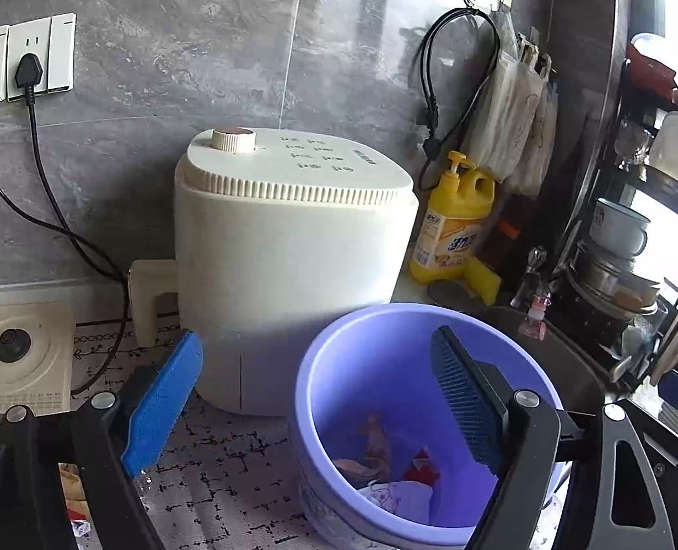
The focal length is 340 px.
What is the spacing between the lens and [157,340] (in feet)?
1.264

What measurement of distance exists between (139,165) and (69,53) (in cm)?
16.5

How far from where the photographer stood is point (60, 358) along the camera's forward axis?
281 mm

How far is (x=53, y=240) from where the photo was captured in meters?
0.315

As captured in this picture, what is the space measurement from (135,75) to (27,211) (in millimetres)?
214

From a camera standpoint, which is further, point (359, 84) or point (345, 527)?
point (359, 84)

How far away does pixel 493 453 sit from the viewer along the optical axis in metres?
0.070

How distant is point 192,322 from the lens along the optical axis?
0.267 m

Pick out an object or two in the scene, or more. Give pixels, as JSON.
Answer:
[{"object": "wall sockets", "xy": [11, 60]}, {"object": "induction hob", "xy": [11, 368]}]

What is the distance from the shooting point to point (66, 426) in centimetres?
5.9

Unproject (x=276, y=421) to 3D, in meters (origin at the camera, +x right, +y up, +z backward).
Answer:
(-0.064, -0.159, -0.336)

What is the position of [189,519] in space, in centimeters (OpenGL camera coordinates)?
(-12.4, -22.2, -22.0)

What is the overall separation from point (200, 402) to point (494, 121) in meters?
0.591

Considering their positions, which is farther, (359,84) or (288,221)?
(359,84)

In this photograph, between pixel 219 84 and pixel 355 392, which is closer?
pixel 355 392

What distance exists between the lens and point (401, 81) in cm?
43.8

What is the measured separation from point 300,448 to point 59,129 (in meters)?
0.391

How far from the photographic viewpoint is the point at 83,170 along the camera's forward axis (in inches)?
11.68
